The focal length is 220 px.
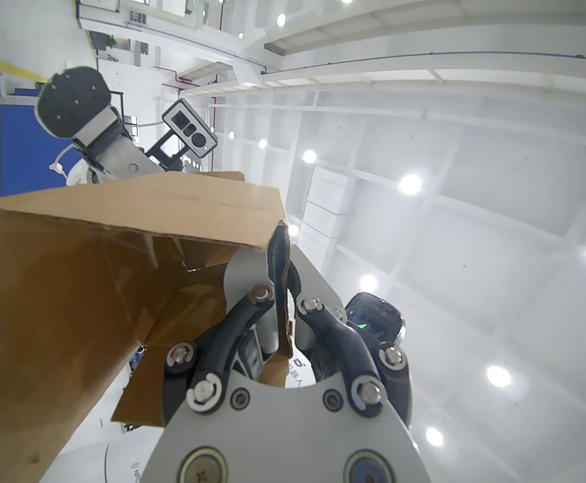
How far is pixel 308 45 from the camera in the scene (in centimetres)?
714.1

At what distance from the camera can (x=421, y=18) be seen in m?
4.499

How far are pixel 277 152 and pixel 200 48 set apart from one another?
4483 millimetres

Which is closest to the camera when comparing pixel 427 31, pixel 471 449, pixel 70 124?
pixel 70 124

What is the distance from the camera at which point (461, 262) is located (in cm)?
625.4

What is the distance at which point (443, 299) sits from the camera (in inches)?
261.95

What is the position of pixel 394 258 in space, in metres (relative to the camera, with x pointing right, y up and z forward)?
(3.838, -0.394, 7.630)

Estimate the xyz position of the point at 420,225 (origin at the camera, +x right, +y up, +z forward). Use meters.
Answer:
(4.346, 0.718, 6.971)

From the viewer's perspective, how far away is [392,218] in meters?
7.576

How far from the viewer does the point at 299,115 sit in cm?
885.3

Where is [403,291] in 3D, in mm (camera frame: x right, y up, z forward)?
(4063, -1511, 7484)

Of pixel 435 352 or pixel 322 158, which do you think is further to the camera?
pixel 322 158

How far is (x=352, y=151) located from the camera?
813.4 cm

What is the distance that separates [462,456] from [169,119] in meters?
10.685

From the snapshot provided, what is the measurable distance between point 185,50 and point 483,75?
8.157 m

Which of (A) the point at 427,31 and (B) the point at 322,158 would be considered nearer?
(A) the point at 427,31

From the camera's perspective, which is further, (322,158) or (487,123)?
(322,158)

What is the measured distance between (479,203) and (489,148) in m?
1.452

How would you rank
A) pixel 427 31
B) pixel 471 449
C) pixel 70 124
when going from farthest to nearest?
pixel 471 449, pixel 427 31, pixel 70 124

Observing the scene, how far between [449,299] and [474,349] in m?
1.563

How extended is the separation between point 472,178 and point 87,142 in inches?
313.73

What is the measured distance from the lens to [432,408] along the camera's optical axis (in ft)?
22.448

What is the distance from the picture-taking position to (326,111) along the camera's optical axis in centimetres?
842.4
